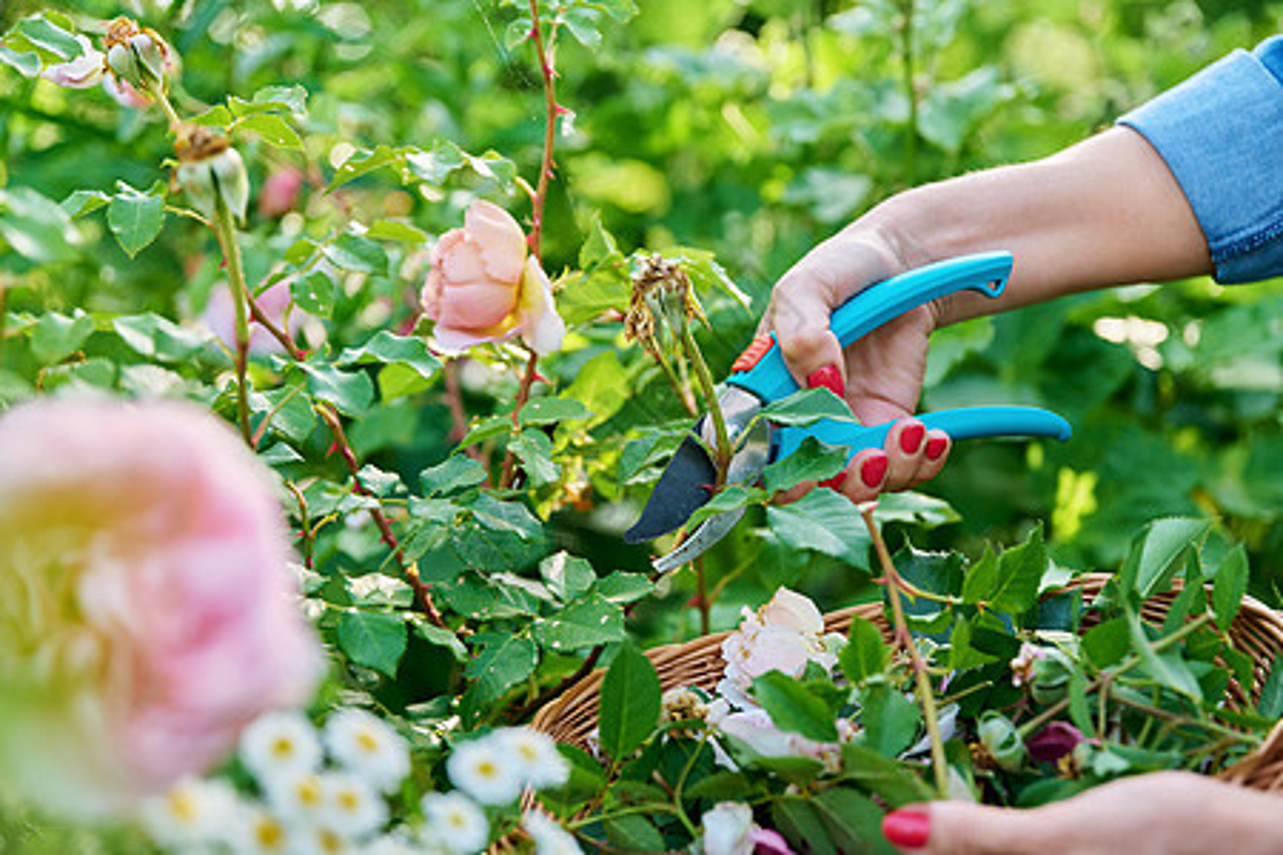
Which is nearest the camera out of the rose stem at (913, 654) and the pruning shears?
The rose stem

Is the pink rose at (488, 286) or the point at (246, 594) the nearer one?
The point at (246, 594)

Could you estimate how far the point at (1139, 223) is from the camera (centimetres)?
107.2 cm

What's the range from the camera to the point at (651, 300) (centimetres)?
84.4 cm

